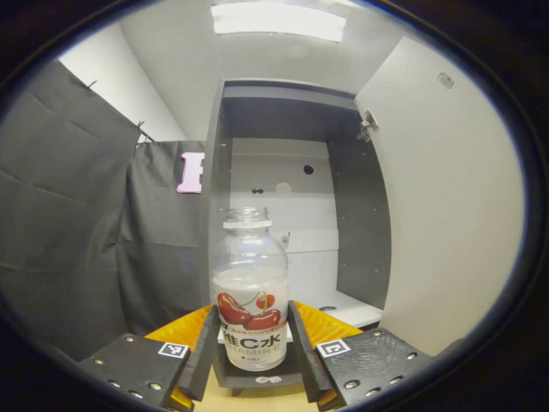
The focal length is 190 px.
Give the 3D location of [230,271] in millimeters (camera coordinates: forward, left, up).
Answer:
(125, 31, -55)

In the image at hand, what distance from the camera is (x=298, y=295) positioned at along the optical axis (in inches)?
20.99

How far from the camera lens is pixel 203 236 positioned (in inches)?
9.88

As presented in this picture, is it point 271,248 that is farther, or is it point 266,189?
point 266,189

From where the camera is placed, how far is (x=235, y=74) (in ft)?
5.227

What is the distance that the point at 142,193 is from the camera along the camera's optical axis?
89.5 centimetres

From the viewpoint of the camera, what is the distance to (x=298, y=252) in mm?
567

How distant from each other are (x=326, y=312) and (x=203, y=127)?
3.099 m

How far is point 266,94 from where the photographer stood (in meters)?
0.387

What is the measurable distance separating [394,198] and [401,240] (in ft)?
0.310

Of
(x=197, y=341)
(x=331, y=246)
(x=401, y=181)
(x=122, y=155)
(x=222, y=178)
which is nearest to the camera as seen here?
(x=197, y=341)

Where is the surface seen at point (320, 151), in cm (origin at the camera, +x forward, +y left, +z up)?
(67.6, -18.6, 24.1)

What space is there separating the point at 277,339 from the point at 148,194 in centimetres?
111.6

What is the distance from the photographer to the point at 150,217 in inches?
34.17

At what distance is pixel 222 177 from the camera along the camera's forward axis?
384 millimetres

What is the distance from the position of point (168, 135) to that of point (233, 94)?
2308mm

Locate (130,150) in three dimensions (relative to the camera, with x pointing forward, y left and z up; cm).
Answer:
(92.6, 98.0, 45.3)

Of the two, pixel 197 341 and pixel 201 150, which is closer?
pixel 197 341

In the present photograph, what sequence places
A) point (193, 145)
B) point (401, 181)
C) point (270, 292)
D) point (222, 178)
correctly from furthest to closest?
point (193, 145), point (222, 178), point (401, 181), point (270, 292)

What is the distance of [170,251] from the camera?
82.5cm

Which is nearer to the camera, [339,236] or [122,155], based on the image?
[339,236]

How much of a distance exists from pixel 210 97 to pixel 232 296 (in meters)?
2.642

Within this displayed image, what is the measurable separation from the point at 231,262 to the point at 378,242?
1.259 ft
